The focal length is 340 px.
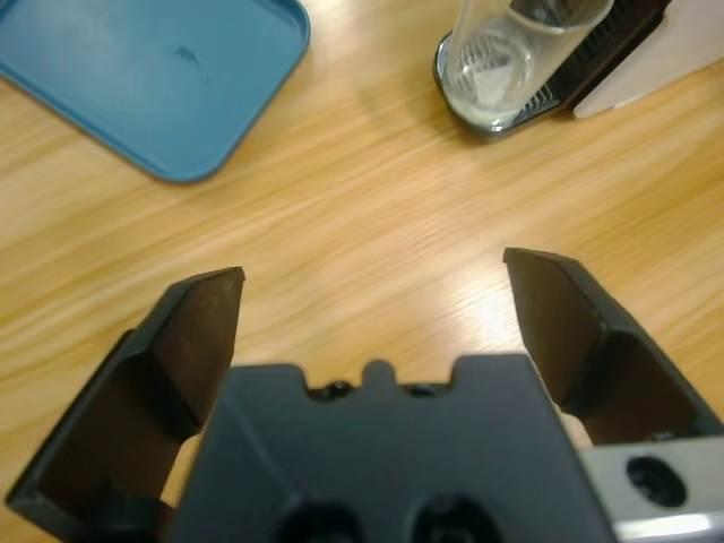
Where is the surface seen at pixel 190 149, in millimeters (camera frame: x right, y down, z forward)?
(-131, -105, 245)

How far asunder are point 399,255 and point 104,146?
23.0cm

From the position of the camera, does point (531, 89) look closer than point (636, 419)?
No

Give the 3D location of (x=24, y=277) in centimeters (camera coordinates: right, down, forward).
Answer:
(-24.3, -1.1, 23.1)

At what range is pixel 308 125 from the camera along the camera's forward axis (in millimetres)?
254

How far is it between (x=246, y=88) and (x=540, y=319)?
0.27m

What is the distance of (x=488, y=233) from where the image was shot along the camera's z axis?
0.846 feet

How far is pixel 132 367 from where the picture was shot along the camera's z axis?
2.75 inches

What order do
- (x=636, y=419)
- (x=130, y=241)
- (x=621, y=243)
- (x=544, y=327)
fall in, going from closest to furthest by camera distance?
(x=636, y=419) → (x=544, y=327) → (x=130, y=241) → (x=621, y=243)

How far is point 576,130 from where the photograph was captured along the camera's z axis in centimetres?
27.0

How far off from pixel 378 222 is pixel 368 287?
0.05m

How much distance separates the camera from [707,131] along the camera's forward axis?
27.8 centimetres

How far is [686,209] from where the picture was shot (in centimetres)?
27.1

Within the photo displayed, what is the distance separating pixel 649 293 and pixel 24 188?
477 mm

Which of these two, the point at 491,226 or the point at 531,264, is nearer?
the point at 531,264

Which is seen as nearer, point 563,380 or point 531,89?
point 563,380

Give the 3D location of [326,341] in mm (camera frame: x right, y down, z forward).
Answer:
(-31, 35, 243)

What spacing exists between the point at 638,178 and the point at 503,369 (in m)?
0.31

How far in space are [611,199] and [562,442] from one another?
0.29 meters

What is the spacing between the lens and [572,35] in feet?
0.56

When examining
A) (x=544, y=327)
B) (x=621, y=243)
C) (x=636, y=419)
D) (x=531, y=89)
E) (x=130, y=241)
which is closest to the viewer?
(x=636, y=419)

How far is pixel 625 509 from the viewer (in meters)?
0.04

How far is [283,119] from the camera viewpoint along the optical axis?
253 millimetres
